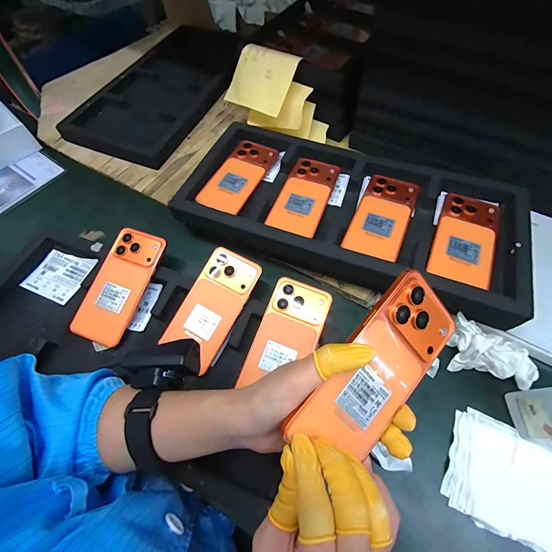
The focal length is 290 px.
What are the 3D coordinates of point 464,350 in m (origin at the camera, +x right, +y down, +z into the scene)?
(0.245, 0.097, 0.379)

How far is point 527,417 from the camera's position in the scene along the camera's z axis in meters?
0.335

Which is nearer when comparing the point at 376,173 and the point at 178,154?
the point at 376,173

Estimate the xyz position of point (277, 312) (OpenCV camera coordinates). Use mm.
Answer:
(2, 47, 371)

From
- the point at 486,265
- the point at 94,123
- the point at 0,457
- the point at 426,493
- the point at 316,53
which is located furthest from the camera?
the point at 94,123

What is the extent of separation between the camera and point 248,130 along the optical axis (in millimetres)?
513

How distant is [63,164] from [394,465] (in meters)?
0.778

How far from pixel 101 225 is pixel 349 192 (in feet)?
1.401

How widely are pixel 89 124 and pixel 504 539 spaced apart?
93.6 cm

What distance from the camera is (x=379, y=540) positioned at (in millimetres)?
161

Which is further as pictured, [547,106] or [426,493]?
[547,106]

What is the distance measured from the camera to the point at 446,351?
1.287 feet

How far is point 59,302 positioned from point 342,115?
22.97 inches

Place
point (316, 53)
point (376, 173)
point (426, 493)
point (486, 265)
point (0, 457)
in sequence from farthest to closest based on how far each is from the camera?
point (316, 53), point (376, 173), point (486, 265), point (426, 493), point (0, 457)

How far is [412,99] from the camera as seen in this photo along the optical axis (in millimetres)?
464

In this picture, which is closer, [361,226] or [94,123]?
[361,226]

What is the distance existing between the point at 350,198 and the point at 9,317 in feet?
1.735

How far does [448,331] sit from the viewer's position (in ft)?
0.811

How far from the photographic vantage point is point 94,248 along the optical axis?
1.438 ft

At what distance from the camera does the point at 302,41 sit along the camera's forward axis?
1.878ft

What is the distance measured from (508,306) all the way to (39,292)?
0.629 meters

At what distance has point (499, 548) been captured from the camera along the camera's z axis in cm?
30.2

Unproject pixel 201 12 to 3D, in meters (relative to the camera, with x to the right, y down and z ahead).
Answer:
(-0.234, -0.831, 0.904)
